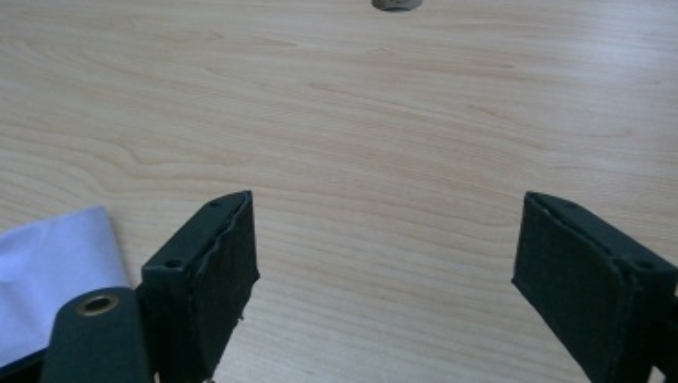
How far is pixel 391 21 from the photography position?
35.5 centimetres

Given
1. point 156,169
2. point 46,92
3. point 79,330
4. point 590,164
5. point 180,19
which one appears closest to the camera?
point 79,330

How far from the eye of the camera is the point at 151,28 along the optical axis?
38.2cm

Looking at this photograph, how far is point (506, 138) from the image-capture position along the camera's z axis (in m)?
0.24

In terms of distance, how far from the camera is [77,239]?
202 millimetres

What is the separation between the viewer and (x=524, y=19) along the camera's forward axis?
1.115ft

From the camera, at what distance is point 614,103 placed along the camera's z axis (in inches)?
9.95

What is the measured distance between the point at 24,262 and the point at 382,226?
0.582 ft

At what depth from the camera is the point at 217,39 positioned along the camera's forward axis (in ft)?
1.17

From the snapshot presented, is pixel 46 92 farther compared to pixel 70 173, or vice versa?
pixel 46 92

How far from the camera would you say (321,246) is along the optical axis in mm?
197

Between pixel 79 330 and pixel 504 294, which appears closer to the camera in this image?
pixel 79 330

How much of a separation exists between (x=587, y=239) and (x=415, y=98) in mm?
214

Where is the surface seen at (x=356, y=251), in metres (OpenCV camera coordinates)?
(0.009, 0.029, 0.193)

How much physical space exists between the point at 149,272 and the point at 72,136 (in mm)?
263

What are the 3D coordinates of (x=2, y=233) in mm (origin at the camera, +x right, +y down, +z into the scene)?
(-170, 21, 207)

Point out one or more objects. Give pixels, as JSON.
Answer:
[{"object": "round dark cable port", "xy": [398, 0]}]

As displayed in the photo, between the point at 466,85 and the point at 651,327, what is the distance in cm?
23.9
